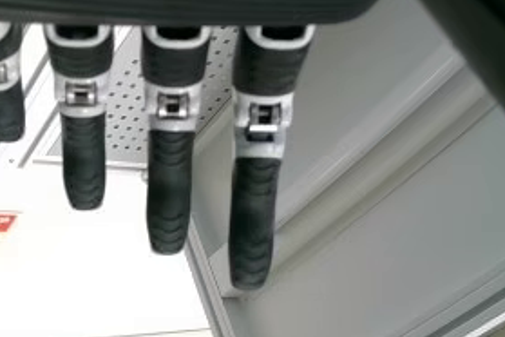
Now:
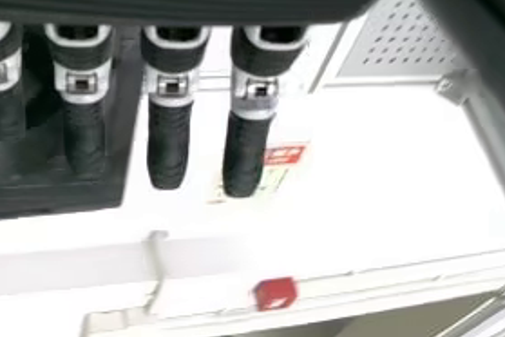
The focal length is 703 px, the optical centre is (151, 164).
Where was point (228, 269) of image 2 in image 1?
out of view
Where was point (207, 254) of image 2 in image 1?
out of view
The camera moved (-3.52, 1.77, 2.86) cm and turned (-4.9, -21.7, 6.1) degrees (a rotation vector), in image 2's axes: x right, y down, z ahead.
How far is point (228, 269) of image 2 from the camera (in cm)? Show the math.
In image 1: out of view, so can't triangulate
Depth by eye ≈ 131.6 cm
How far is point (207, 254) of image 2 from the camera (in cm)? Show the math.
In image 1: out of view, so can't triangulate
Depth by eye ≈ 132.3 cm
